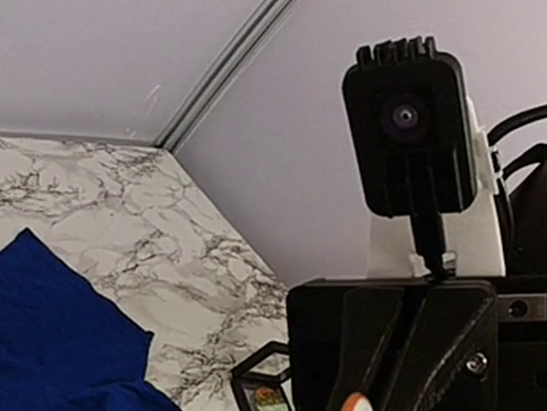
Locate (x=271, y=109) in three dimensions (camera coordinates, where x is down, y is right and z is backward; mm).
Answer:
(-156, -5, -867)

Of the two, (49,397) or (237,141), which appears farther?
(237,141)

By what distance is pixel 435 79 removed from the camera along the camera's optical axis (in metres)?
0.146

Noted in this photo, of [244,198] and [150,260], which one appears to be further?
[244,198]

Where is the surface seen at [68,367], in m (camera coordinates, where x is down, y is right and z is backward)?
(0.133, -0.175, -0.414)

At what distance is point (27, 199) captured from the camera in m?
0.549

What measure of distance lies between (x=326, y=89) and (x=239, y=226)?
0.269 m

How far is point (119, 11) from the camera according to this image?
2.102 feet

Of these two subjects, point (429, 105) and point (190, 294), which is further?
point (190, 294)

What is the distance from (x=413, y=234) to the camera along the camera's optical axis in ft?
0.578

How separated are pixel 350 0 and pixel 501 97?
0.285 meters

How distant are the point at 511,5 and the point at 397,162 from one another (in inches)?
26.60

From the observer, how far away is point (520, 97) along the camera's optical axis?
2.269 feet

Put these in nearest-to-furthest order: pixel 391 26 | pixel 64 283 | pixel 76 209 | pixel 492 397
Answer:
1. pixel 492 397
2. pixel 64 283
3. pixel 76 209
4. pixel 391 26

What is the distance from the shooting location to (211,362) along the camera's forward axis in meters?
0.553

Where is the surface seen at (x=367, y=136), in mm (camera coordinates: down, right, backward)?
(-21, 28, -159)

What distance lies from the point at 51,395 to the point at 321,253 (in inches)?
20.68

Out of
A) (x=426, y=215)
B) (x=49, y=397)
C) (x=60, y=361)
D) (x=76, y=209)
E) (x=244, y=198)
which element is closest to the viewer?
(x=426, y=215)

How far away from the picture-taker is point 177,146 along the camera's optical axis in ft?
3.074

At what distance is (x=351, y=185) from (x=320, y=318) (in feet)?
2.118

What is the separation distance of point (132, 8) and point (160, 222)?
0.286m

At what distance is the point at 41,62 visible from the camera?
610mm

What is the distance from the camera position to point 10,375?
0.363 metres
